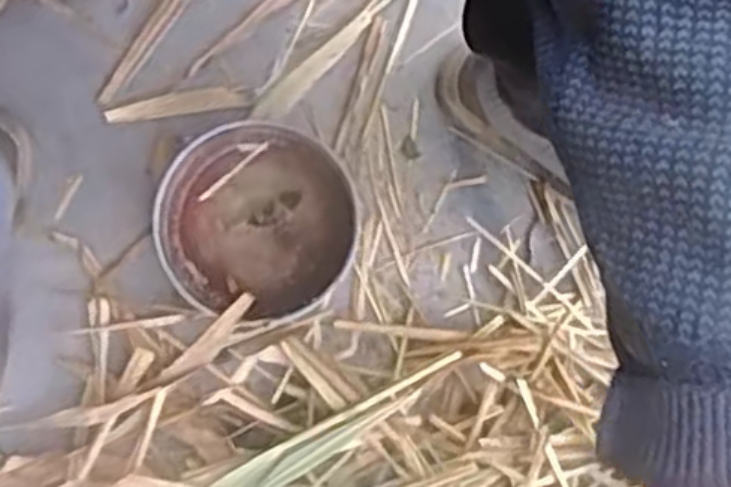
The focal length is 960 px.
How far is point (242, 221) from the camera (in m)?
0.770
